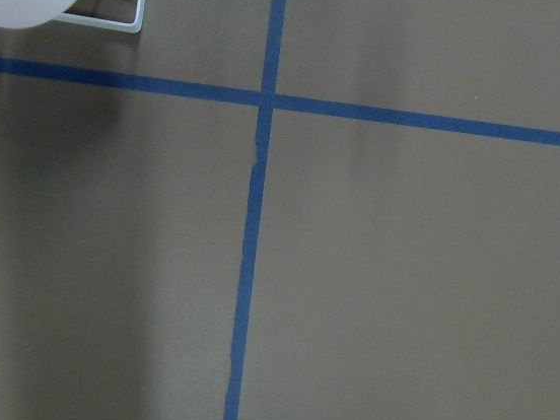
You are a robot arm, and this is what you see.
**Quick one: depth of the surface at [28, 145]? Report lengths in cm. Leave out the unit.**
30.4

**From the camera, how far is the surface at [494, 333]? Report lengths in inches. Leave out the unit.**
13.9

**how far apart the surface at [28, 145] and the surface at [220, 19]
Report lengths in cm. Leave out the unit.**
15.0

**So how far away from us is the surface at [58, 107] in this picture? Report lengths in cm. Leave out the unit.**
30.4

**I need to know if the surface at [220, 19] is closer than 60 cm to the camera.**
Yes

